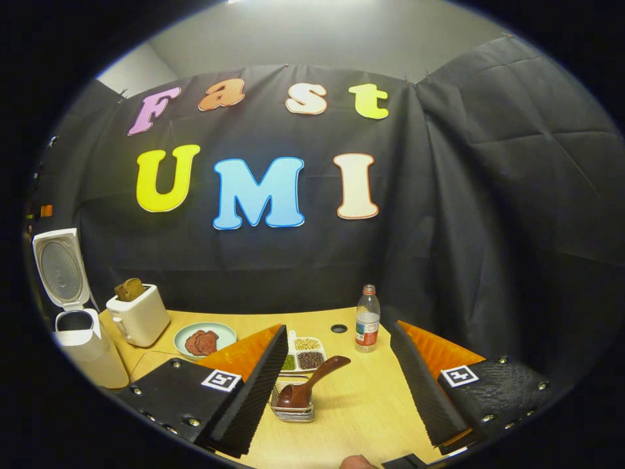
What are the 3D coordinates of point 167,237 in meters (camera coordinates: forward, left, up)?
(0.717, 0.606, -0.010)

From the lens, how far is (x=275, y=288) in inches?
30.97

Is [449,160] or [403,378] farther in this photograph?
[449,160]

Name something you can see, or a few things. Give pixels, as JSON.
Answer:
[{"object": "table", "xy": [360, 410]}]

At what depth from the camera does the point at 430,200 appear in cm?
75.7

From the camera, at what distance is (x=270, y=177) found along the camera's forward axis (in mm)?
764

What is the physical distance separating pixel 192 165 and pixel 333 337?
2.904ft

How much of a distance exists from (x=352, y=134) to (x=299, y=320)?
86.9cm

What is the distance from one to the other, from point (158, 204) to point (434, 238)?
1141mm

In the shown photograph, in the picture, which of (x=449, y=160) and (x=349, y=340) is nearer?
(x=349, y=340)

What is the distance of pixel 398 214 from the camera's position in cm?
81.7

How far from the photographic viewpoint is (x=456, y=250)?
1.963 feet

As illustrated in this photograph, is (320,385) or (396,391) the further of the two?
(320,385)

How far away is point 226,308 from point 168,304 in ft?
0.980

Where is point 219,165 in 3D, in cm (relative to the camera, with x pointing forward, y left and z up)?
(73.4, 37.5, 30.7)

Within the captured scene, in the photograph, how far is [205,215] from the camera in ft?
2.428

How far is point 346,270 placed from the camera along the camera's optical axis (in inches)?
32.19

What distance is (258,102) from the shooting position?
0.740 meters
